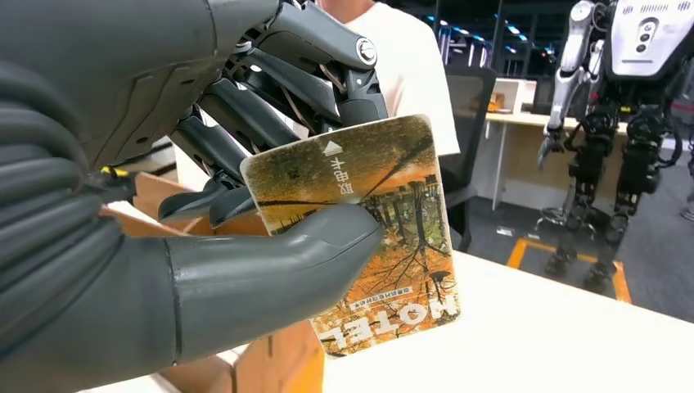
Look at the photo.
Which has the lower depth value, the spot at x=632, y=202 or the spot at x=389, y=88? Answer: The spot at x=389, y=88.
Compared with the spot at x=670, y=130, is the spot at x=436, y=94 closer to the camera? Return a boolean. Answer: true
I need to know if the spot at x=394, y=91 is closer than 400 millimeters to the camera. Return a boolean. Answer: false
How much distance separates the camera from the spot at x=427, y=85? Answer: It's 685 millimeters away.
